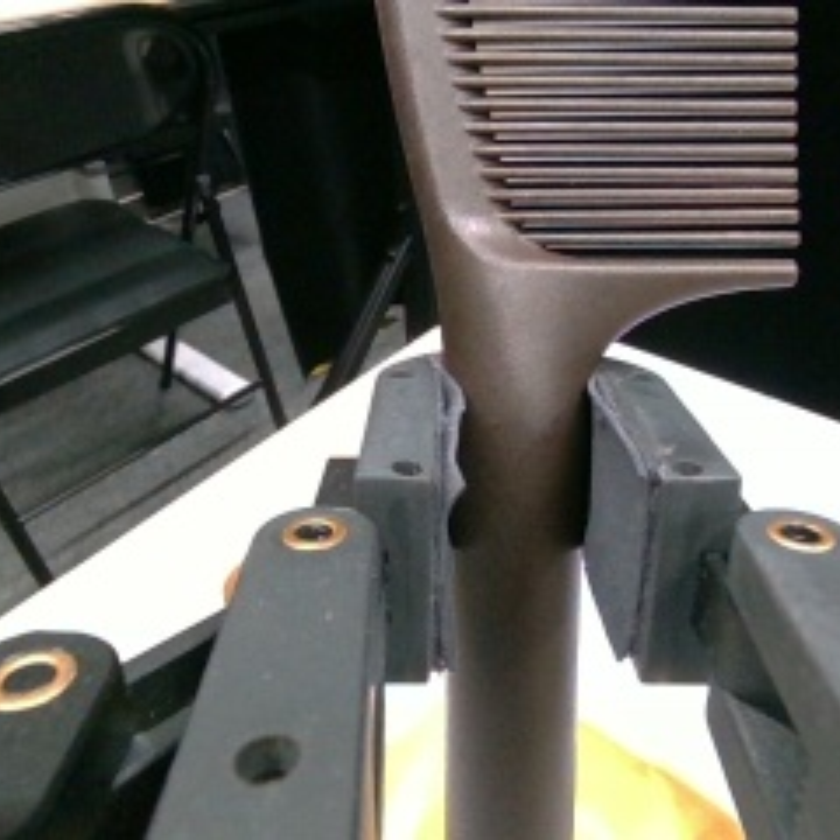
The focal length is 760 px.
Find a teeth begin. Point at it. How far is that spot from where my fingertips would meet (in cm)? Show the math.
Where the fingertips would meet: at (530, 433), depth ≈ 11.2 cm
Teeth begin: at (628, 106), depth ≈ 9.6 cm
Forward = object depth - fingertip depth = 9.6 - 11.2 = -1.6 cm
Right of the fingertips ≈ 1.1 cm
Down from the fingertips ≈ -4.2 cm
Distance = sqrt(forward^2 + right^2 + down^2) = sqrt((-1.6)^2 + 1.1^2 + (-4.2)^2) = 4.6 cm
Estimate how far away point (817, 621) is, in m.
0.062
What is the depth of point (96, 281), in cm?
105.6
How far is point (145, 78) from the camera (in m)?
0.954
